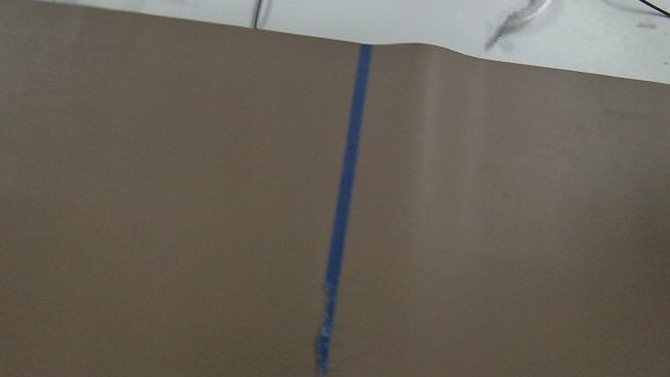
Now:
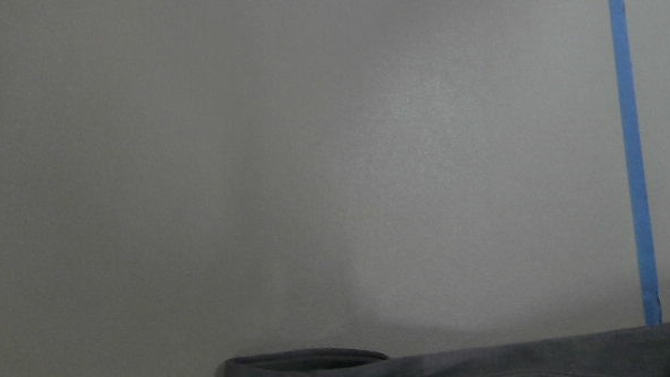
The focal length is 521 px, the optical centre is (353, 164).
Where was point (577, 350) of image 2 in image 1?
out of view
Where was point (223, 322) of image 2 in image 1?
out of view
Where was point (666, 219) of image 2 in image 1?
out of view
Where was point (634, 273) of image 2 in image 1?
out of view
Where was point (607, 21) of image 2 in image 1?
out of view
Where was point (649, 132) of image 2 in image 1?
out of view
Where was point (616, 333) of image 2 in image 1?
out of view
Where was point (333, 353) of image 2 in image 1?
out of view
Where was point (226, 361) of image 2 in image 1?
out of view
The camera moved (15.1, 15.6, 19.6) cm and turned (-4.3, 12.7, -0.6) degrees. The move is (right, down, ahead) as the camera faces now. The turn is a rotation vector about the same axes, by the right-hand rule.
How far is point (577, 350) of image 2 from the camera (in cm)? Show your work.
In image 1: out of view, so can't triangulate
Estimated depth ~ 21.4 cm
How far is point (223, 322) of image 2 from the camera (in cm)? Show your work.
In image 1: out of view, so can't triangulate
Estimated depth ~ 18.1 cm
